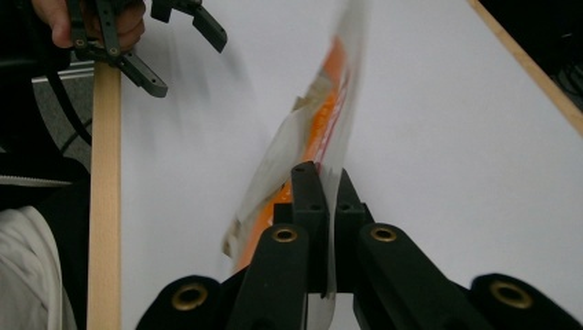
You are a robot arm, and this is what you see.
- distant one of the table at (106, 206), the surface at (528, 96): the surface at (528, 96)
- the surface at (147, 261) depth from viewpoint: 0.239 m
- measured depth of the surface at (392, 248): 0.065 m
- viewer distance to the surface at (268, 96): 0.332 m
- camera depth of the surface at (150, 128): 0.299 m
